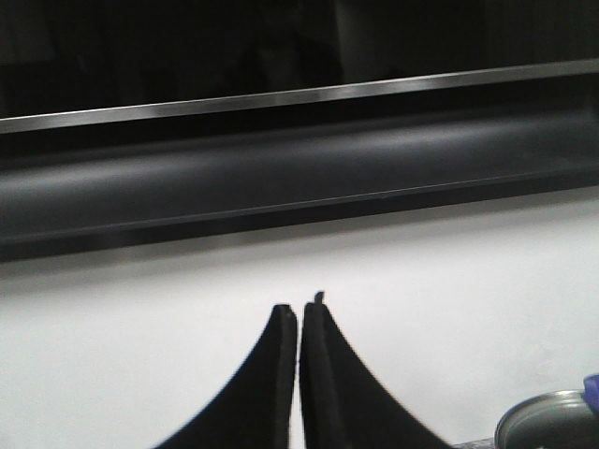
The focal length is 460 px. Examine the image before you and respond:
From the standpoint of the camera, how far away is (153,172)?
18.01 inches

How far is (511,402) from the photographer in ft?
1.820

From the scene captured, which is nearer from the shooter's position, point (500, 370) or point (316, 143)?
point (316, 143)

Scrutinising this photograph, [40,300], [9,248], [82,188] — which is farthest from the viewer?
[40,300]

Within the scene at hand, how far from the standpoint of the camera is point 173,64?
46.0cm

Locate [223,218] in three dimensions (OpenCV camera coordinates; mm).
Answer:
(-73, 12, 436)

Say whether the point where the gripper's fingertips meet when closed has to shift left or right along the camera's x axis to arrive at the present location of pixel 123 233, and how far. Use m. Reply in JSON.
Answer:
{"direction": "left", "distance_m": 0.163}

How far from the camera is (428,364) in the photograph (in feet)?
1.775

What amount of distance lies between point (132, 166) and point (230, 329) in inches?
8.04

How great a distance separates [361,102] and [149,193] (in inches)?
9.40

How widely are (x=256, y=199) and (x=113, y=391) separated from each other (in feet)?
0.858

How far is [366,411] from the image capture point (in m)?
0.070

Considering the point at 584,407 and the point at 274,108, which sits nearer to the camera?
the point at 584,407

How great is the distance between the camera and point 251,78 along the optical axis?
471 mm

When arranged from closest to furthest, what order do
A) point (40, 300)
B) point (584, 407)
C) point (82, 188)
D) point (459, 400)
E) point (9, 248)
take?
point (584, 407)
point (9, 248)
point (82, 188)
point (40, 300)
point (459, 400)

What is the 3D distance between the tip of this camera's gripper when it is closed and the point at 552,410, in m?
0.336

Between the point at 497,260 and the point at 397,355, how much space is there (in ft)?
0.535

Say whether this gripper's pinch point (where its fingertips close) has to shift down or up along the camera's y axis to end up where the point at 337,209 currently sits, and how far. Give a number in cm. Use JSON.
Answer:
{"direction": "up", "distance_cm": 3.0}

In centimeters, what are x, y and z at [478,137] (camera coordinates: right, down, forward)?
(19.6, -7.4, 50.8)

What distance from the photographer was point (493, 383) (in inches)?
21.71

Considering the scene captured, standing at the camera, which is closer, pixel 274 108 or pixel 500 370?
pixel 274 108

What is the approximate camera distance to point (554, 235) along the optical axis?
55.6 centimetres

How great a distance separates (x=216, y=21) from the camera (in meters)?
0.460

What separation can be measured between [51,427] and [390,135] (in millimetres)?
479

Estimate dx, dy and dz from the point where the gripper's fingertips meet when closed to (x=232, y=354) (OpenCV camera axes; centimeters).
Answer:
(-7.4, 13.1, 39.7)

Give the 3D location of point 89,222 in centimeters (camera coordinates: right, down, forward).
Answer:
(-19.6, 1.5, 43.3)

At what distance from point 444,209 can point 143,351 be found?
14.61 inches
